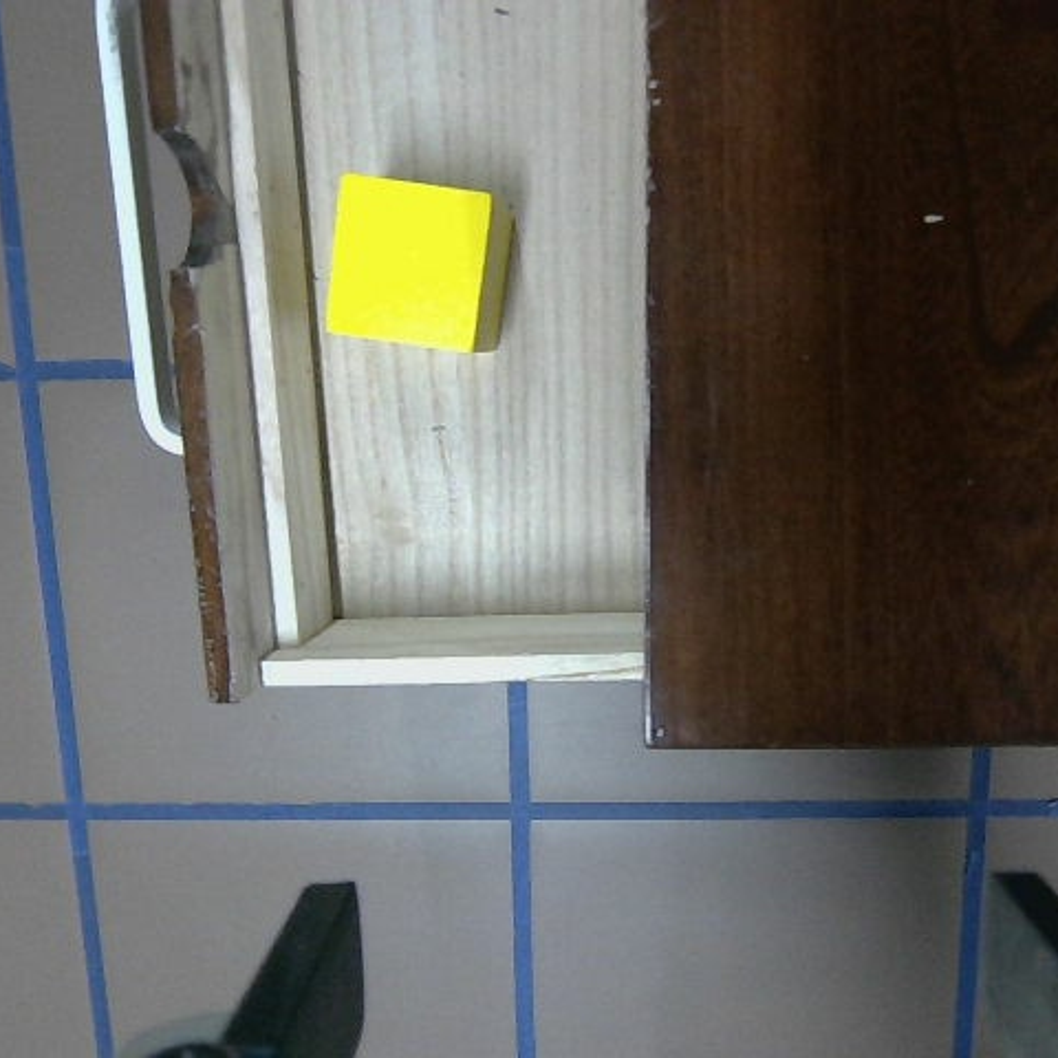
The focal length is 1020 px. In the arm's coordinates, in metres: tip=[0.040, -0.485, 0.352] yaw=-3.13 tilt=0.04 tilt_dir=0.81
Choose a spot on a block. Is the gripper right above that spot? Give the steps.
Block: at (419, 258)
Going straight down, the gripper lands at: (645, 655)
Offset right in the picture ≈ -0.069 m
Offset up in the picture ≈ 0.122 m
Picture right, in the arm's axes = (cos(yaw), sin(yaw)) = (cos(-3.13), sin(-3.13)) = (-1.000, -0.012)
Picture up, in the arm's axes = (-sin(yaw), cos(yaw)) = (0.012, -1.000)
Move = offset right * picture right + offset up * picture up = -0.069 * (-1.000, -0.012) + 0.122 * (0.012, -1.000) = (0.070, -0.121) m
Goal = tip + move = (0.040, -0.485) + (0.070, -0.121) = (0.110, -0.606) m
Distance to move = sqrt(0.070^2 + (-0.121)^2) = 0.140 m
Lined up (within 0.02 m)? 0.140 >= 0.02, so no
